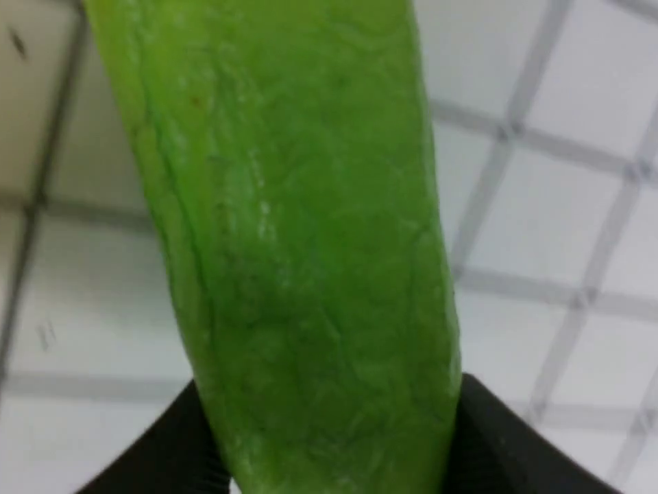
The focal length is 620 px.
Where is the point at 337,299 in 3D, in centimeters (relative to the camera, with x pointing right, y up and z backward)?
(0.1, -0.7, -8.3)

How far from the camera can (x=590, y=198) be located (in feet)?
0.552

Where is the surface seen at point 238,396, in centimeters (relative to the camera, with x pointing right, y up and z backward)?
(-1.3, -2.1, -8.6)

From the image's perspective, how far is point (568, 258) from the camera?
0.171m

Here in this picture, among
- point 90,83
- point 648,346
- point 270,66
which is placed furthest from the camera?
point 648,346

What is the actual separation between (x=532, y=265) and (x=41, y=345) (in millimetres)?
121

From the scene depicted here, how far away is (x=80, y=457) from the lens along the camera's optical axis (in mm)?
132

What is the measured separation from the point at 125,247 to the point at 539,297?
11.0 centimetres

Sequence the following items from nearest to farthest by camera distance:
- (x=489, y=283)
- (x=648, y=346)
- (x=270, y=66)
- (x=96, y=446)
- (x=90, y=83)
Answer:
(x=270, y=66) < (x=90, y=83) < (x=96, y=446) < (x=489, y=283) < (x=648, y=346)

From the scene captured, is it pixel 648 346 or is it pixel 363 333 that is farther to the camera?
pixel 648 346

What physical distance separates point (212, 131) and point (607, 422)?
0.574 ft

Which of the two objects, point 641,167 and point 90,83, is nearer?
point 90,83

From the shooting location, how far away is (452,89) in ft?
0.462

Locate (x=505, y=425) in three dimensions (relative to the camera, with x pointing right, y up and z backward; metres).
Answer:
(0.026, -0.026, -0.092)

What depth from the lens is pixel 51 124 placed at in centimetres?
11.0

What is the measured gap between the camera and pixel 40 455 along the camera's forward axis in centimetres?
12.8

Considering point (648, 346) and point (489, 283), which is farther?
point (648, 346)

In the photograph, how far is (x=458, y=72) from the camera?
0.140m

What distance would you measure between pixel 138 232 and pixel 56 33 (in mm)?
38

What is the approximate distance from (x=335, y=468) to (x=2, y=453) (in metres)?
0.078

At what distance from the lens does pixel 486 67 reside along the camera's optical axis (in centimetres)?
14.3

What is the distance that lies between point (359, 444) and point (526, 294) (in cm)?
9.6

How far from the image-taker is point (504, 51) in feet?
0.470
